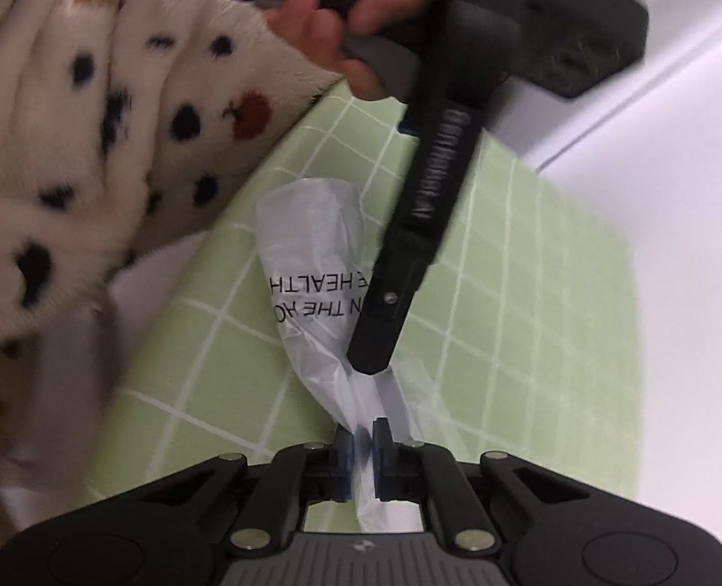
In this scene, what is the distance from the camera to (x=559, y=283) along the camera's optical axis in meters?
0.29

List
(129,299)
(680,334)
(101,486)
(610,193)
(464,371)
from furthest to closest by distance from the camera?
(129,299), (610,193), (680,334), (464,371), (101,486)

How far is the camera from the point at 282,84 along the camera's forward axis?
0.789ft

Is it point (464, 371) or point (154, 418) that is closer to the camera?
point (154, 418)

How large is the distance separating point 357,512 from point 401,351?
87 millimetres

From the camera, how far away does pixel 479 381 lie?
21.4cm

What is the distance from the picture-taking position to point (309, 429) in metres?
0.16

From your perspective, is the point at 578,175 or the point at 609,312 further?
the point at 578,175

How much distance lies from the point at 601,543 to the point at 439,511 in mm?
32

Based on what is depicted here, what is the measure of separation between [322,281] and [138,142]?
14.3 centimetres

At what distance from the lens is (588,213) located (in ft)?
1.25

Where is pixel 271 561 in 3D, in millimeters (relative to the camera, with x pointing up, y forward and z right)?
(-42, 47, -15)

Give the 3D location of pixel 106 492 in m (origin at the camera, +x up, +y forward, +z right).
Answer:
(-0.078, 0.112, -0.105)

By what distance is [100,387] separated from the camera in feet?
1.80

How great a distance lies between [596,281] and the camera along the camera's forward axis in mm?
328

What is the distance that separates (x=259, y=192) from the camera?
19.4 cm

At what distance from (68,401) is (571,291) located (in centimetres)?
76.9

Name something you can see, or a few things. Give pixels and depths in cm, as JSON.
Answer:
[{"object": "green mat", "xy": [516, 296], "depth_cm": 25.8}, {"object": "white shopping bag", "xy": [312, 296], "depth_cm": 14.3}]
